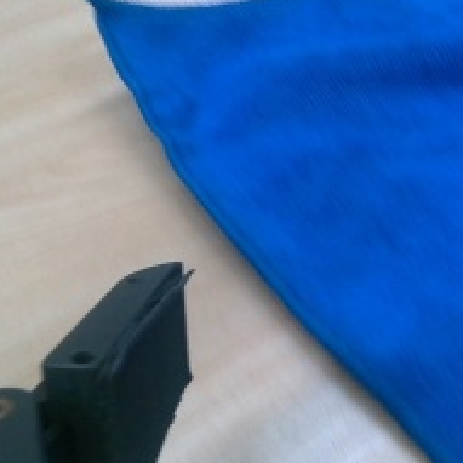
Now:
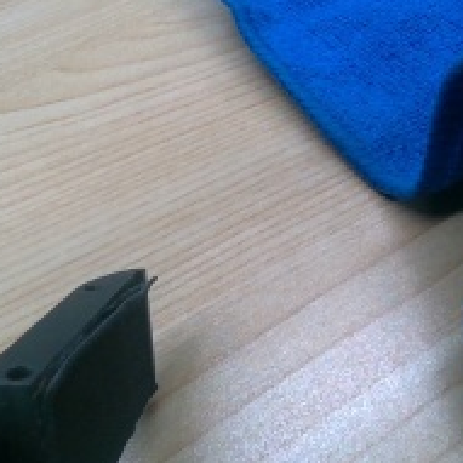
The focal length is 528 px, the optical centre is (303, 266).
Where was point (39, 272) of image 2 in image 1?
[33, 335]
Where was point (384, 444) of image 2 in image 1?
[286, 461]
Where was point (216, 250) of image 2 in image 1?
hidden
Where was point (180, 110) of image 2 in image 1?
[146, 207]
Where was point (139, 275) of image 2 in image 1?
on the gripper
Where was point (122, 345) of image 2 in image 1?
on the gripper
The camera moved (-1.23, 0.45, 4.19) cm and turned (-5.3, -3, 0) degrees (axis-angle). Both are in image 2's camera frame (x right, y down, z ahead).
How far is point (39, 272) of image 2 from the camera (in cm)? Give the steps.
Match in image 1: (33, 335)
Lens distortion: small
With the camera's turn undone = (33, 335) rotated by (5.3, 3, 0) degrees = (69, 285)
Parallax in x = 69 - 39 = 30 px
Pixels from centre = 69 - 303 = -234 px
Depth = (focal length * move right - pixels from centre * move ahead) / parallax = (528 * (-1.23) - (-234) * 4.19) / 30 = (-649.44 - (-980.46)) / 30 = 331.02 / 30 = 11.0 cm
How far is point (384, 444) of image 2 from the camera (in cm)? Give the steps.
Match in image 1: (286, 461)
Lens distortion: small
With the camera's turn undone = (286, 461) rotated by (5.3, 3, 0) degrees = (314, 407)
Parallax in x = 314 - 384 = -70 px
Pixels from centre = 314 - 303 = 11 px
Depth = (focal length * move right - pixels from centre * move ahead) / parallax = (528 * (-1.23) - 11 * 4.19) / (-70) = (-649.44 - 46.09) / (-70) = -695.53 / (-70) = 9.9 cm
